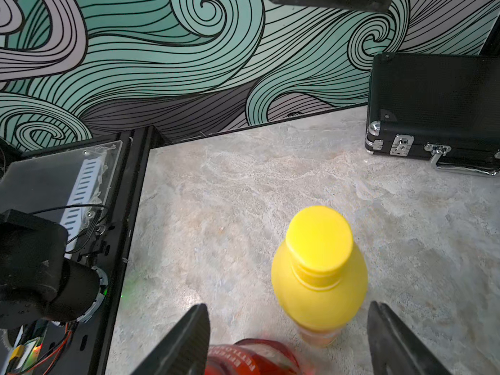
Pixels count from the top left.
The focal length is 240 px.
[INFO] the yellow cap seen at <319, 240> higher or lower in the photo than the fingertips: higher
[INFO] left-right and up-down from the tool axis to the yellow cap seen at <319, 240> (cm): right by 1.4 and up by 2.4
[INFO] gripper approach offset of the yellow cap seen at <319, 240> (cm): 1.5
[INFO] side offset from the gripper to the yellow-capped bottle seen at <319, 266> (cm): right by 1.3
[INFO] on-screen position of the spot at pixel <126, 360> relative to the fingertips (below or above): below
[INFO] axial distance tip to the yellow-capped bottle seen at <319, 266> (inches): 0.3
